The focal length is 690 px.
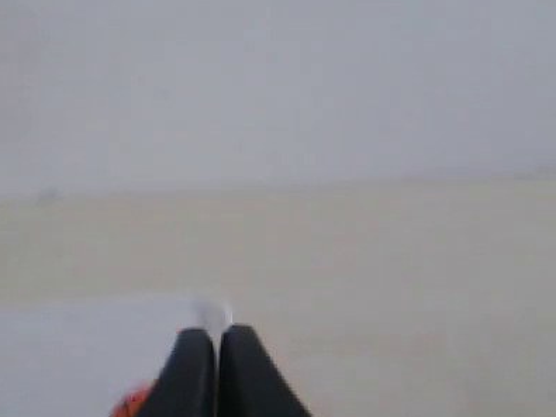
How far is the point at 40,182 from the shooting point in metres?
0.696

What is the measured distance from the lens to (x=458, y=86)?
0.669m

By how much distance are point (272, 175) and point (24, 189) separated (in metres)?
0.256

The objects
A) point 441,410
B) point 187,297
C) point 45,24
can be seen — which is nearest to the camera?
point 441,410

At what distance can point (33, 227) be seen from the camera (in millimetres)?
657

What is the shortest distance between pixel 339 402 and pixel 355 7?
0.358 metres

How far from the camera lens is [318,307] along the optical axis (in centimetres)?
53.0

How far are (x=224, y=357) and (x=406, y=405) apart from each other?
359 millimetres

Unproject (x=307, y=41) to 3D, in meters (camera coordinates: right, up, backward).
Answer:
(0.027, 0.154, -0.644)

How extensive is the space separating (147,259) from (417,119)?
0.960ft

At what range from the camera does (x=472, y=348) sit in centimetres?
48.5

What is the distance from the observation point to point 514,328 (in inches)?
19.86

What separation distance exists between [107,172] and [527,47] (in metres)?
0.416

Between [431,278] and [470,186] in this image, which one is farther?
[470,186]

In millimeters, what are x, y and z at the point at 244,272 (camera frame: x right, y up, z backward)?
(-28, -53, -576)

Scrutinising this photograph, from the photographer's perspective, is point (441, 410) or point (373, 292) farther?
point (373, 292)

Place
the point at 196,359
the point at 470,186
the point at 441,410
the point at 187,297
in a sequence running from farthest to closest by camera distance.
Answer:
the point at 470,186 > the point at 187,297 > the point at 441,410 > the point at 196,359

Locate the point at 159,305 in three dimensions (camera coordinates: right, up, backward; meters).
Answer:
(-0.091, -0.075, -0.532)

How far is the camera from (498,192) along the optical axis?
0.695 metres

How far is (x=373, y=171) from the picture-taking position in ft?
2.312

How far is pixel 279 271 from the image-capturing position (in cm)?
57.7

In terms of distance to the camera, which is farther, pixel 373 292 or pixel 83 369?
pixel 373 292

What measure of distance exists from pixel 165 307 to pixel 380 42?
31.4 centimetres
